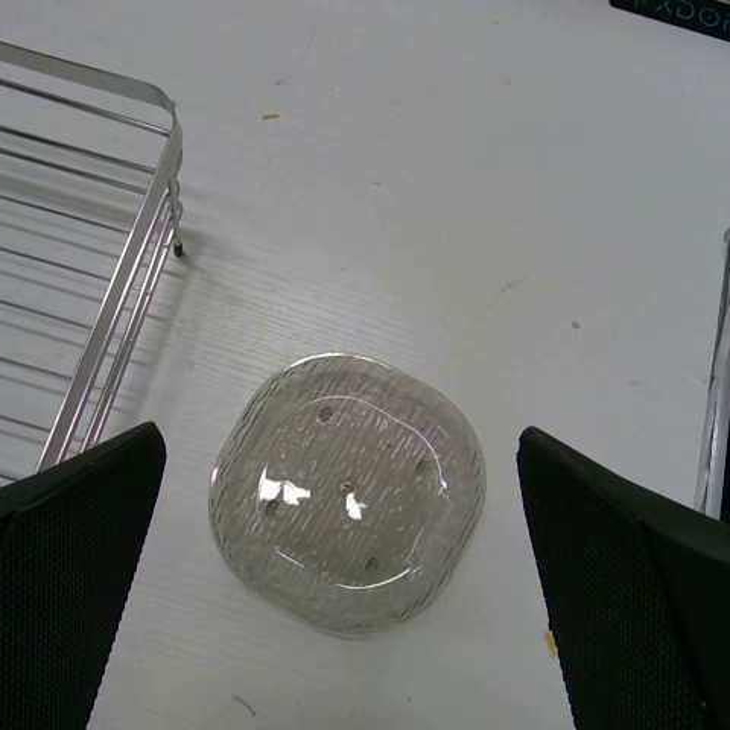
Input: Quick one: is the rack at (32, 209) leftward of the tool tip? Answer yes or no.
Output: Yes
Input: Going 100 millimetres along the direction the fingers point: short of the rack still? Answer yes or no.
Output: Yes
